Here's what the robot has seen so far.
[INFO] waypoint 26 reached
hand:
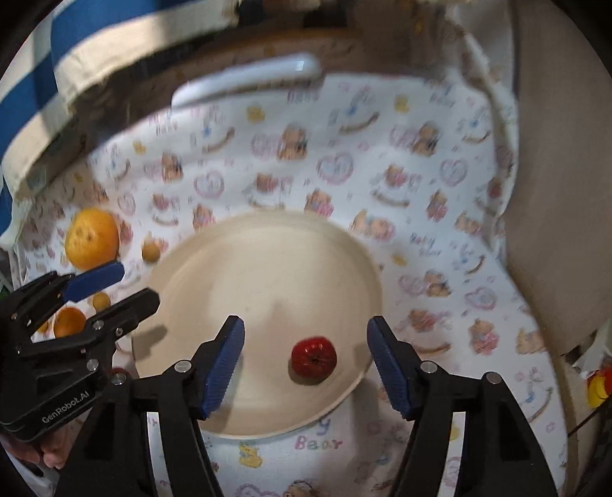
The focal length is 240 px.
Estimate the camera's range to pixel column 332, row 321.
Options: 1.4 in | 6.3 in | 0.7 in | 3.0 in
6.3 in
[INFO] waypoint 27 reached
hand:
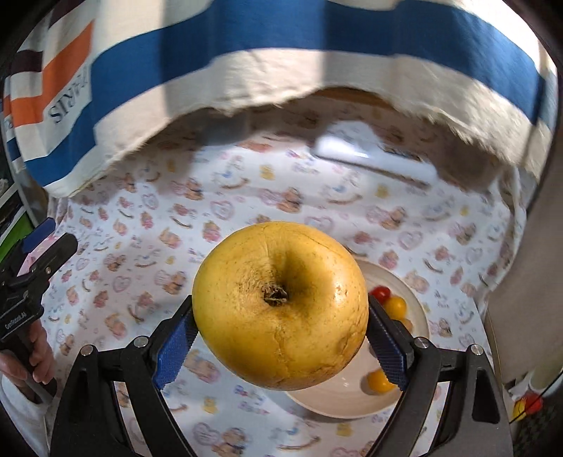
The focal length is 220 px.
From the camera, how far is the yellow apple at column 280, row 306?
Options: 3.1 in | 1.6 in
3.1 in
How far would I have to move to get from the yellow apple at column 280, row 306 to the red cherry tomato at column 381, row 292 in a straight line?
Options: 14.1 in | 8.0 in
8.0 in
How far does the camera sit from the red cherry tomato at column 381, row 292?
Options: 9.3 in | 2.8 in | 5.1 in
9.3 in
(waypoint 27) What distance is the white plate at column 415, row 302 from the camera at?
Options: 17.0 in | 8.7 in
8.7 in
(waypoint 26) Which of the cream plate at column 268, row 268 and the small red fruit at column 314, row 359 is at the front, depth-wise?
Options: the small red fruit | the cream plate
the small red fruit
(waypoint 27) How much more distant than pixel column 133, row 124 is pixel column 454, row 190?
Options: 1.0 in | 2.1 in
2.1 in
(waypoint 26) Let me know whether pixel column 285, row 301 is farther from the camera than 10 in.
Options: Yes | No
No
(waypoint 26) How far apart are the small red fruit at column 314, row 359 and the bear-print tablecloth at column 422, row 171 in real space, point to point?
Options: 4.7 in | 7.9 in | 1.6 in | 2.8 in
7.9 in
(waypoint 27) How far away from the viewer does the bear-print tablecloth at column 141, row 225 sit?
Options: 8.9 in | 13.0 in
13.0 in
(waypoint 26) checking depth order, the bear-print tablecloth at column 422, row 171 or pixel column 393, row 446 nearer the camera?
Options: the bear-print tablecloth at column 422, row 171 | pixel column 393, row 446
pixel column 393, row 446
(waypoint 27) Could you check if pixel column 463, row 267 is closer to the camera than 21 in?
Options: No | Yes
Yes
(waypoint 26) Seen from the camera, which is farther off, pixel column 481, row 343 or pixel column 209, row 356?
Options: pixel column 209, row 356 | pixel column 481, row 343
pixel column 481, row 343
